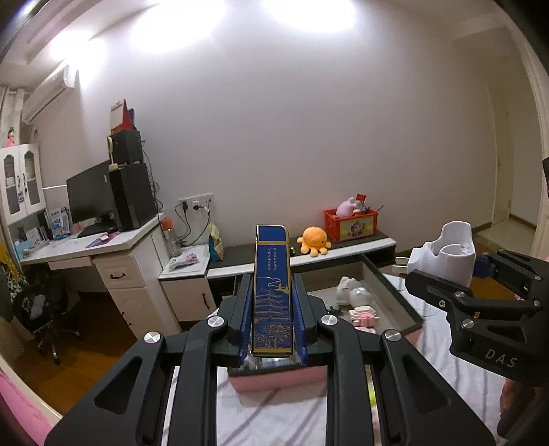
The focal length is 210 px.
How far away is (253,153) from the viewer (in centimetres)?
126.1

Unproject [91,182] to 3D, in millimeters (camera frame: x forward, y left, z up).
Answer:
(1038, 1215, 298)

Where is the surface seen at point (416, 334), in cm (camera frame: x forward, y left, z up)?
(21.6, -20.8, -15.4)

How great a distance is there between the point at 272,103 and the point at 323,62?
50.6 cm

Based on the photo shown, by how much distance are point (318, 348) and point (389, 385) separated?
0.101 feet

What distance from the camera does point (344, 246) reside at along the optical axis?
121.0 cm

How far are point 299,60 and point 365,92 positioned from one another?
0.524m

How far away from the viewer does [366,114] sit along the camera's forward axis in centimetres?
123.4

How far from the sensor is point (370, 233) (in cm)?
127.2

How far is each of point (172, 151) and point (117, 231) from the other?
608mm

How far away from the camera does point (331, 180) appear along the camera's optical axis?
1.360 m

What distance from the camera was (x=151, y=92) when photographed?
41.40 inches

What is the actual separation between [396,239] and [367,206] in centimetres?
50.7

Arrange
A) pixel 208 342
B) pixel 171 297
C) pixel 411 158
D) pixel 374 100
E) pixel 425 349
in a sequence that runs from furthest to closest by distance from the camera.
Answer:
1. pixel 411 158
2. pixel 374 100
3. pixel 171 297
4. pixel 425 349
5. pixel 208 342

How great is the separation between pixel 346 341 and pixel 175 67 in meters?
1.599

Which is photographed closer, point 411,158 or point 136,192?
point 136,192

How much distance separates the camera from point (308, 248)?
1185 millimetres

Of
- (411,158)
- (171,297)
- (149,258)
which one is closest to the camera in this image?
(149,258)

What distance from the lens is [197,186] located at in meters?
1.292

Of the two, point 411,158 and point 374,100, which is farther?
point 411,158

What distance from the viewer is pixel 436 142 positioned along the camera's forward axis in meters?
1.328

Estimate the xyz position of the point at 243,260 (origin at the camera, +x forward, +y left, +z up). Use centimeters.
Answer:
(121.6, 15.0, -20.5)

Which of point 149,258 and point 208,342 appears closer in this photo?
point 208,342
